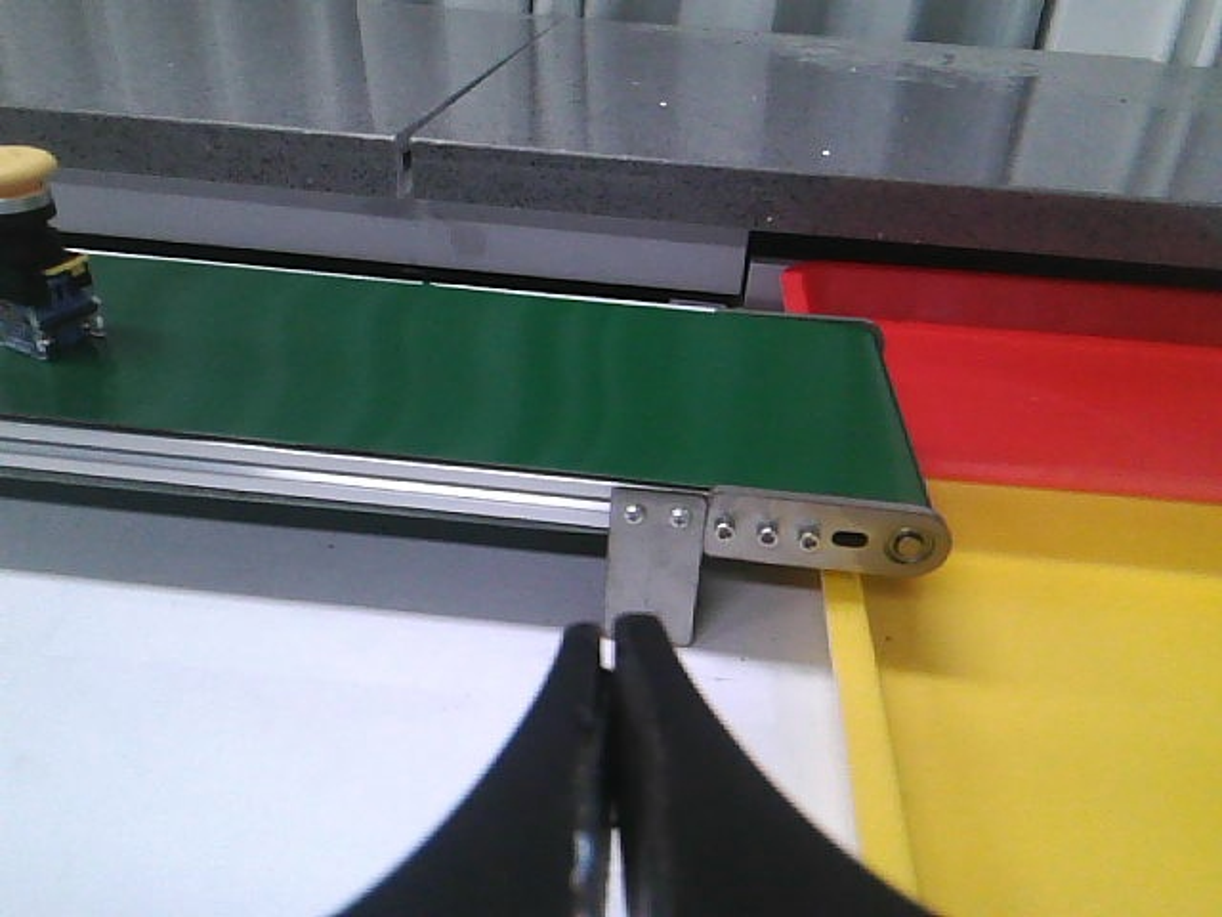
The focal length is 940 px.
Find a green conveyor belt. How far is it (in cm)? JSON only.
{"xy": [316, 362], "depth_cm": 38.4}
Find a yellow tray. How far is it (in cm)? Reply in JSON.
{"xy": [1033, 686], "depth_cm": 34.0}
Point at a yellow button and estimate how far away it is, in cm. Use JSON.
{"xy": [27, 167], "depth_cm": 33.9}
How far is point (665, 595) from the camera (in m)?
0.341
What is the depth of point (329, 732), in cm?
31.4
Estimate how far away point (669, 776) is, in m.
0.078
